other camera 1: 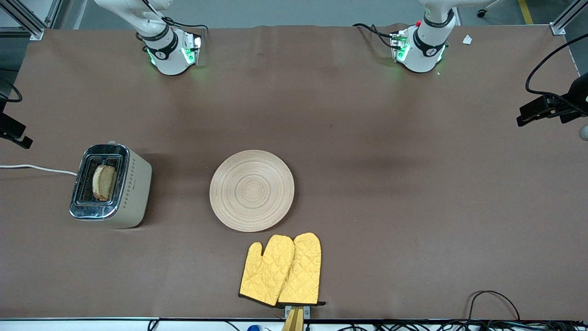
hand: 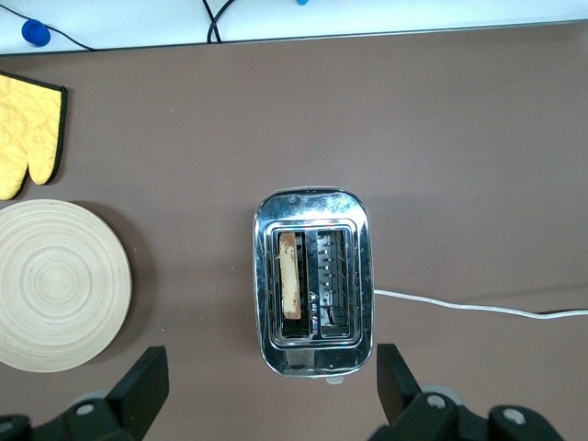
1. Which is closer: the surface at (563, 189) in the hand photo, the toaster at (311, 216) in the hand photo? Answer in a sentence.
Of the surface at (563, 189) in the hand photo and the toaster at (311, 216) in the hand photo, the one in front from the camera's view is the toaster at (311, 216) in the hand photo.
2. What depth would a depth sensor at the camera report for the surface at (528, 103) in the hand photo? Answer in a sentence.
The surface at (528, 103) in the hand photo appears at a camera distance of 631 mm.
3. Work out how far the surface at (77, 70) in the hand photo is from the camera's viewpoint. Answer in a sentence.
Relative to the camera, the surface at (77, 70) in the hand photo sits at a depth of 648 mm.
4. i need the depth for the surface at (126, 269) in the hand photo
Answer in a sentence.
The surface at (126, 269) in the hand photo sits 613 mm from the camera.
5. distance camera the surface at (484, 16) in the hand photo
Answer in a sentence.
Measured from the camera, the surface at (484, 16) in the hand photo is 633 mm away.
